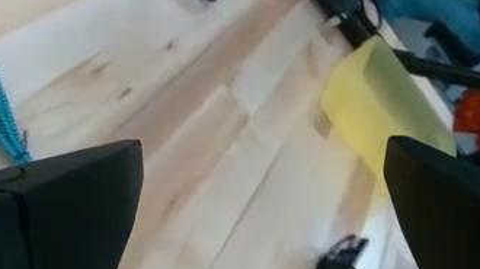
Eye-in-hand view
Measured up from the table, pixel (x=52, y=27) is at 0.000m.
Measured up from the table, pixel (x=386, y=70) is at 0.056m.
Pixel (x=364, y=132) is 0.030m above the table.
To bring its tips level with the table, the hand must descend 0.210m.
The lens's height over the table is 0.278m.
